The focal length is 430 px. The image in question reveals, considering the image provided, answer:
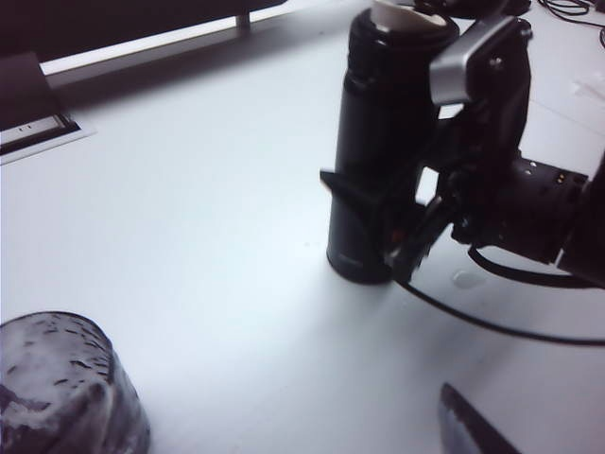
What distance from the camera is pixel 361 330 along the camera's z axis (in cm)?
33.6

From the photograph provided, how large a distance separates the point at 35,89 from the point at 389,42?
1.552ft

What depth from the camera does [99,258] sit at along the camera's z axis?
368mm

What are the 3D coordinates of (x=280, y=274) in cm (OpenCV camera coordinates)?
(-2.6, 4.0, 36.7)

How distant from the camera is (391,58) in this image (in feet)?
0.753

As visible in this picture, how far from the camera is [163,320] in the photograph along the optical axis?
33.1 centimetres

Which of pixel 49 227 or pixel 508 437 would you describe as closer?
pixel 508 437

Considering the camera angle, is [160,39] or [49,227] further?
[160,39]

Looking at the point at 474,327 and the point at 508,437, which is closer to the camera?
the point at 508,437

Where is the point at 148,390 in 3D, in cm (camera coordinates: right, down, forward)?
(-11.0, 11.0, 29.4)

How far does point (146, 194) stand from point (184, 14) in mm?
329

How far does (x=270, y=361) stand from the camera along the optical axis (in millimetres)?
314

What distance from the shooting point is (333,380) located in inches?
12.08

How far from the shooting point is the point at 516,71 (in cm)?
21.9

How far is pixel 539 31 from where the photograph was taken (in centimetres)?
77.2

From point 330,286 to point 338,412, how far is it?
10.4cm

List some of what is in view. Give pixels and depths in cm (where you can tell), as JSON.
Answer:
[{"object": "recessed socket panel", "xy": [28, 132], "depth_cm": 47.8}, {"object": "black thermos", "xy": [378, 142], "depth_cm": 26.0}, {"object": "black cable", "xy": [490, 324]}, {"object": "dimpled cup", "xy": [66, 388], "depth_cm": 20.0}]

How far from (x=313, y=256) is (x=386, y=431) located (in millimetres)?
154
